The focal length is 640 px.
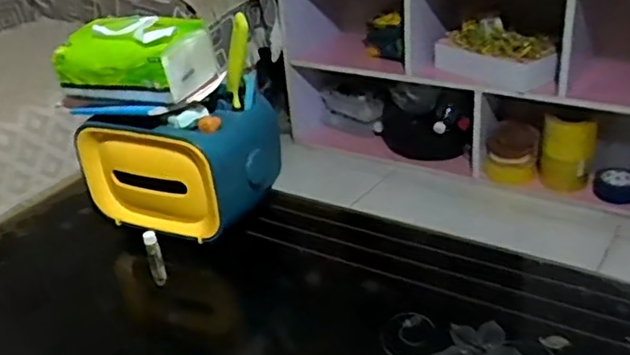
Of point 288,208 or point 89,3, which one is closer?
point 288,208

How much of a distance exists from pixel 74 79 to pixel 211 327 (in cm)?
34.0

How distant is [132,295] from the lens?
81.9 centimetres

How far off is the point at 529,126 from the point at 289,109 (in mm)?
886

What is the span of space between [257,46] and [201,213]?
172.5 centimetres

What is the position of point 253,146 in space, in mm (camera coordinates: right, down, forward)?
(-68, -35, 715)

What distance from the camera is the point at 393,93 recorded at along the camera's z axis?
2482 mm

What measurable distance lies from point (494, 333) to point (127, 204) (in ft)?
1.380

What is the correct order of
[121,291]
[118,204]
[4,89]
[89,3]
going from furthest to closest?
1. [89,3]
2. [4,89]
3. [121,291]
4. [118,204]

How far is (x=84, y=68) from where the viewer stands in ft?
2.196

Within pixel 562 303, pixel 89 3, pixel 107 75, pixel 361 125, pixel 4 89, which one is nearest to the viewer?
pixel 562 303

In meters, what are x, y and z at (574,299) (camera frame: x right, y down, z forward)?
(0.245, 0.115, 0.604)

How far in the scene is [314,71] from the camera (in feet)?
7.922

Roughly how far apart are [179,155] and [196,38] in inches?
4.89

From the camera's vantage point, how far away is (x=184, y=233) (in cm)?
71.5

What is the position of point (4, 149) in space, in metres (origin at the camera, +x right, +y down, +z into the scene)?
(-0.633, -0.058, 1.316)

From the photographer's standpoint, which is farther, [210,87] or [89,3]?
[89,3]

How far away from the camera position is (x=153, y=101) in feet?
2.132

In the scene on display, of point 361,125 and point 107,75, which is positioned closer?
point 107,75

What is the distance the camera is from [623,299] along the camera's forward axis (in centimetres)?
60.2

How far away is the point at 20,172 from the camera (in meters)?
1.366

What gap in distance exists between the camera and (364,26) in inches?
106.38

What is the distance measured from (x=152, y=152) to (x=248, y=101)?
0.408 ft
